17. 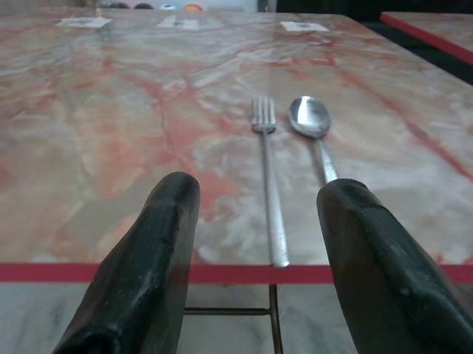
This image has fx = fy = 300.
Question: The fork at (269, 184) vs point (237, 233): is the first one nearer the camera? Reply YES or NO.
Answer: NO

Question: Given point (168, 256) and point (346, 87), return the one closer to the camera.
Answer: point (168, 256)

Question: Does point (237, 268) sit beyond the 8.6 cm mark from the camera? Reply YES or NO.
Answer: YES

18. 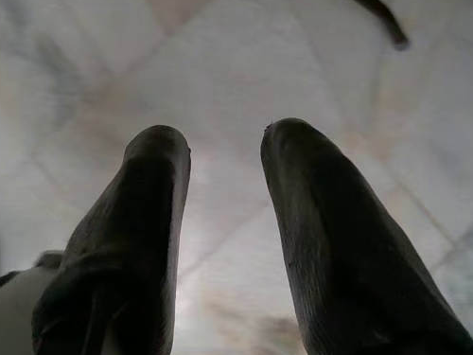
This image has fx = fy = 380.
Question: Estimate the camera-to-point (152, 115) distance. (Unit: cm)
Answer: 65.9

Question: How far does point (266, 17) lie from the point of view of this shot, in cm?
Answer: 69.7

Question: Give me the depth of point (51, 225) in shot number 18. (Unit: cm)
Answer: 63.1

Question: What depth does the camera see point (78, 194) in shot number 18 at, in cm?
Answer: 63.9

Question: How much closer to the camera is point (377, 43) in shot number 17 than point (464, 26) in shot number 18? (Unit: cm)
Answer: 24.7

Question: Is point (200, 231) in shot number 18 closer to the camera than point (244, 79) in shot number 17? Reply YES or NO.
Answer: NO

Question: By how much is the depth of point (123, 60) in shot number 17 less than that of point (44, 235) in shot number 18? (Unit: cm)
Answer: 16.6

